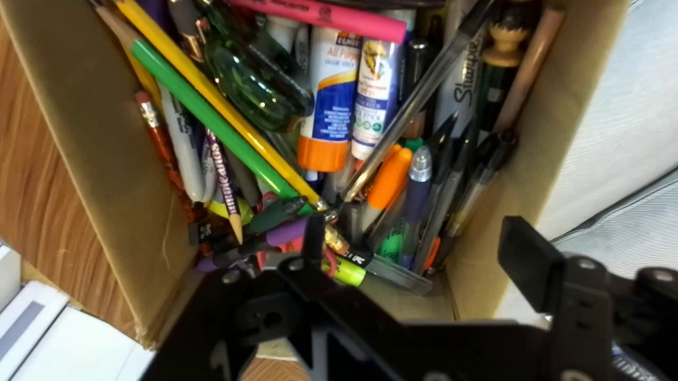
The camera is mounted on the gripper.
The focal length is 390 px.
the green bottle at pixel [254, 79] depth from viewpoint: 161 mm
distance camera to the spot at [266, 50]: 174 mm
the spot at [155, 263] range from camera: 226 mm
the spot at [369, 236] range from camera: 254 mm
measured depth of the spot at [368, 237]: 255 mm
